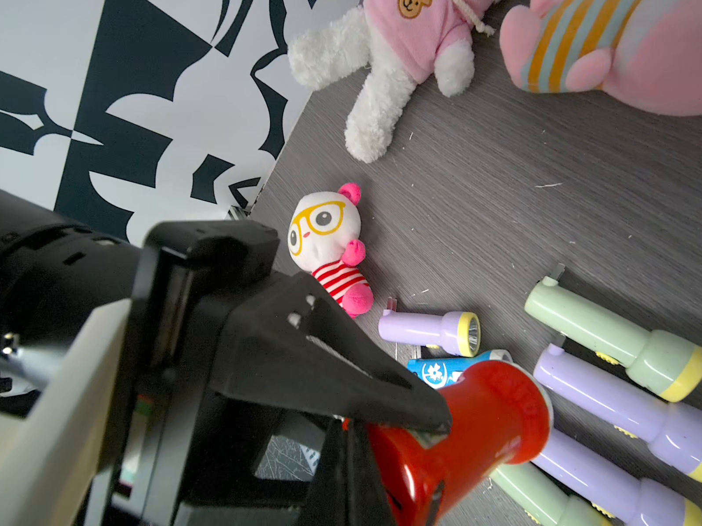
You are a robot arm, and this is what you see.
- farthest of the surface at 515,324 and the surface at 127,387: The surface at 515,324
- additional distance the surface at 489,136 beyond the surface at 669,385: 13.5 cm
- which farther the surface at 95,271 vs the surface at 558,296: The surface at 558,296
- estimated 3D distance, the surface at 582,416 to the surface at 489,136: 29.3 cm
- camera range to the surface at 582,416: 27.8 cm
